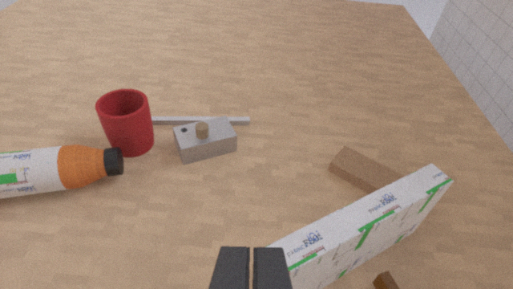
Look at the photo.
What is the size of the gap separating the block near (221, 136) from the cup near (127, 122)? 2 cm
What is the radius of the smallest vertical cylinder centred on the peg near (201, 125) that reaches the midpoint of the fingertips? 23 cm
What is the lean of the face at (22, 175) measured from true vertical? 39 deg
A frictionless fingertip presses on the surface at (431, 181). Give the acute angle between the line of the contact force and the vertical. 0 deg
